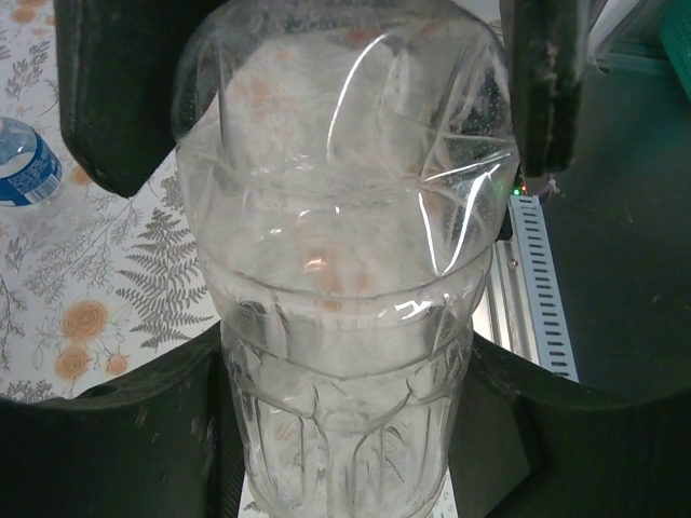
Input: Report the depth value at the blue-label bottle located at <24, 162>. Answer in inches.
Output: 13.5 in
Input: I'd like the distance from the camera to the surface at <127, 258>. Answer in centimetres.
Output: 43.7 cm
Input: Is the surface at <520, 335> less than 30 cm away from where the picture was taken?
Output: No
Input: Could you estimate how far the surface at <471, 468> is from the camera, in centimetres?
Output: 9.0 cm
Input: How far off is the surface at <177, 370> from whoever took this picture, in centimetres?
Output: 8.8 cm
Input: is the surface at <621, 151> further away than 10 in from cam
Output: Yes
